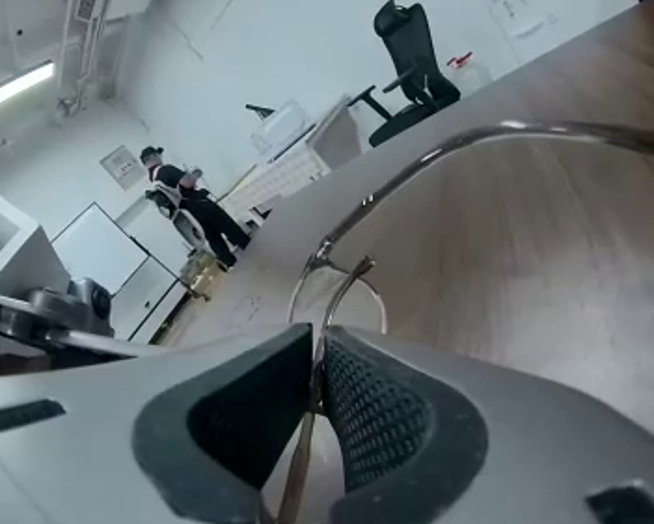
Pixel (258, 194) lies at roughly 7 ft from the camera.
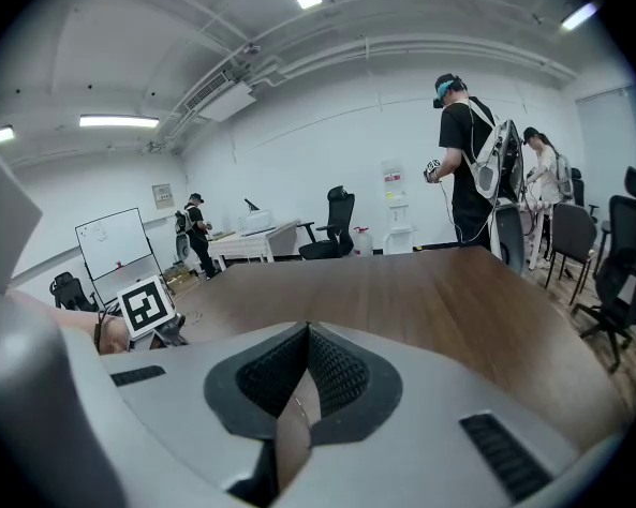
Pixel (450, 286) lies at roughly 1 ft from the camera.
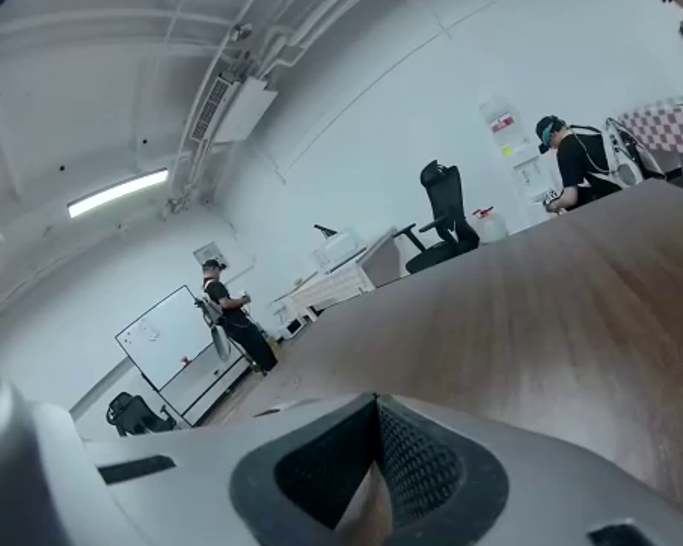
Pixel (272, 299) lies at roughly 14 ft from the camera.
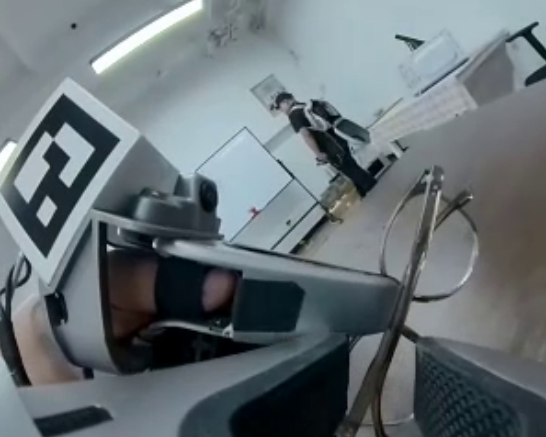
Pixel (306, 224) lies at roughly 13 ft from the camera.
